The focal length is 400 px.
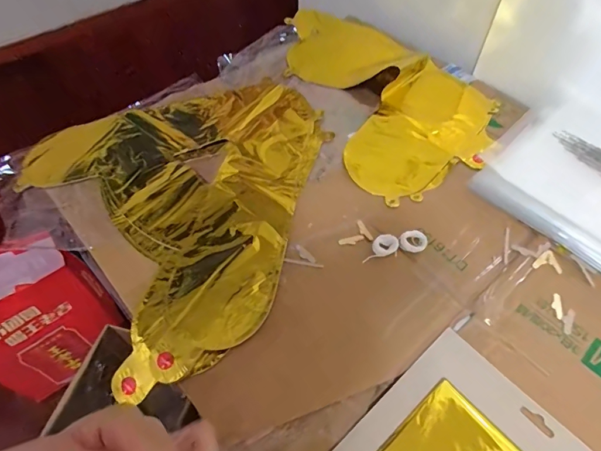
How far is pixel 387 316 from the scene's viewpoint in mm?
377

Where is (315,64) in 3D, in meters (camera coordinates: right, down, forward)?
(0.024, -0.253, 0.627)

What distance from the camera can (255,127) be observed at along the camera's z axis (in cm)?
52.9

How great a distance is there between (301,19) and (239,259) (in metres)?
0.468

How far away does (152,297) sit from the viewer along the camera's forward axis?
1.284ft

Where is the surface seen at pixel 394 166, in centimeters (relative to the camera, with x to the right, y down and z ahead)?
(11.6, -7.2, 49.2)

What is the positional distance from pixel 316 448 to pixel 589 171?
429 millimetres

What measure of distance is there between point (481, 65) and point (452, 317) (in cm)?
41.3

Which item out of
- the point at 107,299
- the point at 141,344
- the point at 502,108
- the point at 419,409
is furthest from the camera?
the point at 107,299

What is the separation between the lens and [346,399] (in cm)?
33.8

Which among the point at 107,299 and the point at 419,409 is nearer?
the point at 419,409

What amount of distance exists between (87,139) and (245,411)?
408mm

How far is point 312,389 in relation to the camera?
0.343m

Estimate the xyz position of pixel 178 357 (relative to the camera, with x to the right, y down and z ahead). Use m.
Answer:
(-0.109, 0.118, 0.350)

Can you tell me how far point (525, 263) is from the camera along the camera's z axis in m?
0.415

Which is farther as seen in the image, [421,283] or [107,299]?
[107,299]

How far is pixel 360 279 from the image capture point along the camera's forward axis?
39.6 cm

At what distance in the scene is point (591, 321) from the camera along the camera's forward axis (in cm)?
37.6

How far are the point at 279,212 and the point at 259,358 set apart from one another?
0.539ft

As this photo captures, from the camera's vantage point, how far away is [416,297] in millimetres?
388

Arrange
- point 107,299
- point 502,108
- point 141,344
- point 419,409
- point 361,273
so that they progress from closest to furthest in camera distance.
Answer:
point 419,409 → point 141,344 → point 361,273 → point 502,108 → point 107,299

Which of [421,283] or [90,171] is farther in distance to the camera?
[90,171]

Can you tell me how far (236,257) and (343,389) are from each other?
16.6 cm
